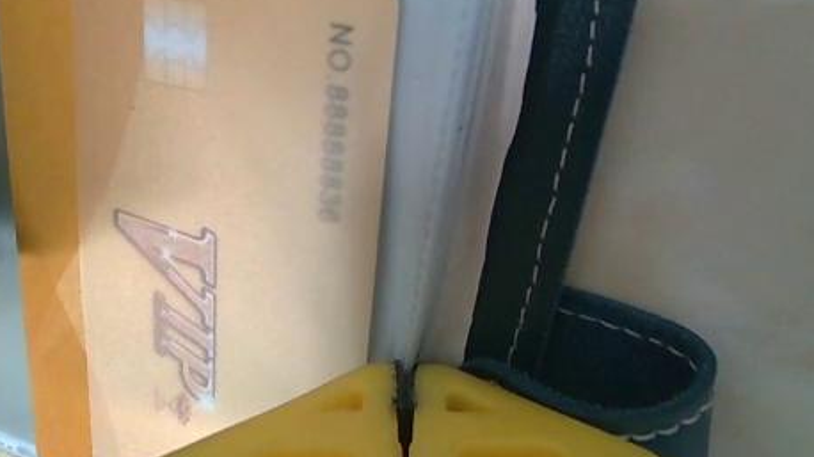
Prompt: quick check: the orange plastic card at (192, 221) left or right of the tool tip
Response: left

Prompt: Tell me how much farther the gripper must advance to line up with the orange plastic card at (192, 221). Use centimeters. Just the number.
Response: 0.8

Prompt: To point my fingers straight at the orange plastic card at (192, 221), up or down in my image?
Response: up

